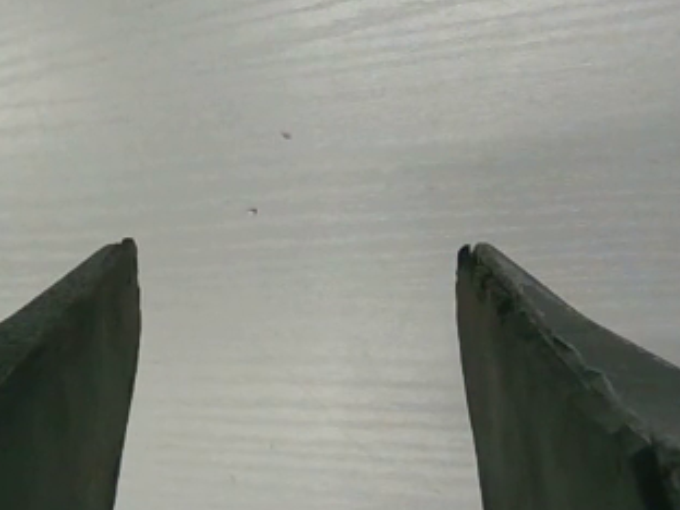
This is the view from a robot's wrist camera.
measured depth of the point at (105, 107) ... 25.3 cm
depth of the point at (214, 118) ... 24.0 cm
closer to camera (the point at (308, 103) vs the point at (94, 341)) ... The point at (94, 341)
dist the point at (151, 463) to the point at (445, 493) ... 7.9 cm
